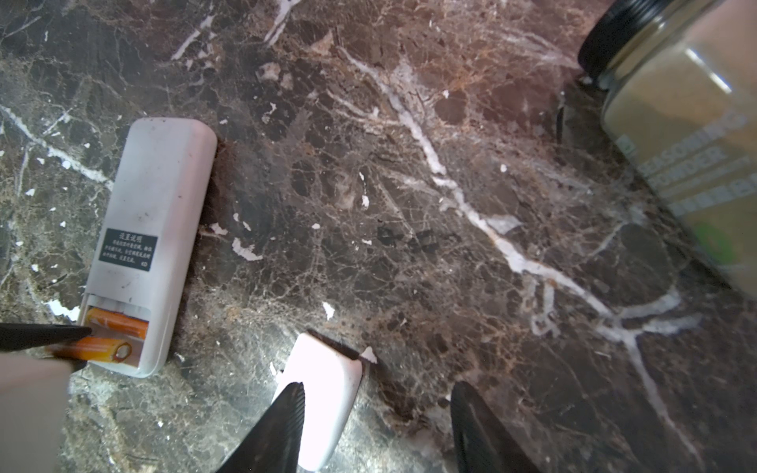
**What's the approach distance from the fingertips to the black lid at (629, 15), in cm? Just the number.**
4.8

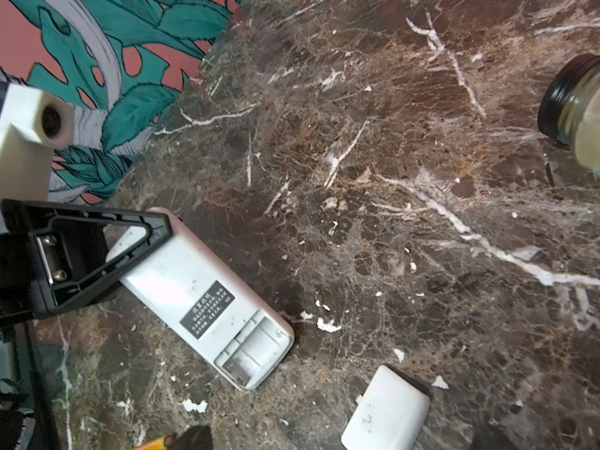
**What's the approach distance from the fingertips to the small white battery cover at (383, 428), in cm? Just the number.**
6.1

